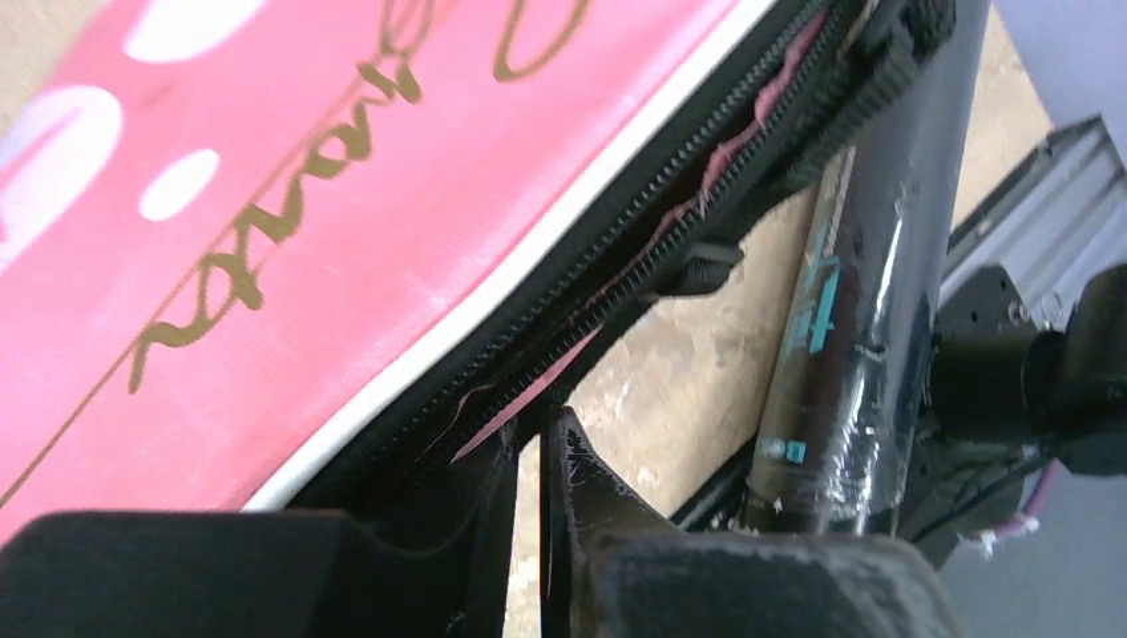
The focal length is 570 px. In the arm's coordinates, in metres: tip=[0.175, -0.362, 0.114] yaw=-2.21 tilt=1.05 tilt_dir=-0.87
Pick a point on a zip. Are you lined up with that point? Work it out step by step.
Zip: pixel (600, 306)
Spot straight below the gripper: (460, 422)
Offset right in the picture ≈ -0.010 m (measured in the arm's xy plane; from this camera angle, the point appears right of the landing spot)
Offset up in the picture ≈ 0.019 m
Picture right, in the arm's axes = (cos(yaw), sin(yaw)) = (cos(-2.21), sin(-2.21)) = (-0.597, -0.803)
Picture up, in the arm's axes = (-sin(yaw), cos(yaw)) = (0.803, -0.597)
Move = offset right * picture right + offset up * picture up = -0.010 * (-0.597, -0.803) + 0.019 * (0.803, -0.597) = (0.021, -0.003) m
Goal = tip + move = (0.175, -0.362) + (0.021, -0.003) = (0.196, -0.365) m
Distance to move = sqrt(0.021^2 + (-0.003)^2) = 0.021 m
Lined up (within 0.02 m)? 0.021 >= 0.02, so no
